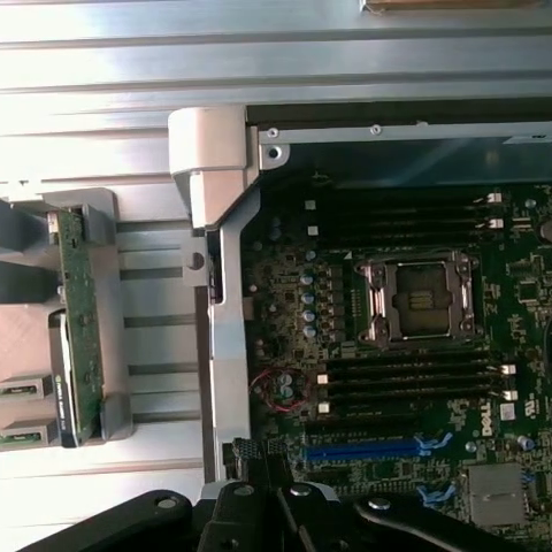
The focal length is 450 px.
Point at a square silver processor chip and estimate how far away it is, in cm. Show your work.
Location: (496, 485)
Opposite edges: (493, 465), (498, 525)
Span in pixels = sqrt((498 - 493)**2 + (525 - 465)**2) = 60 px
Real span ~ 4.6 cm
Depth = focal length * real span / span in pixels = 450 * 4.6 / 60 = 34.5 cm
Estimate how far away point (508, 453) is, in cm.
36.4
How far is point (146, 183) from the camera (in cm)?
38.5
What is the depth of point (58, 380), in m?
0.296
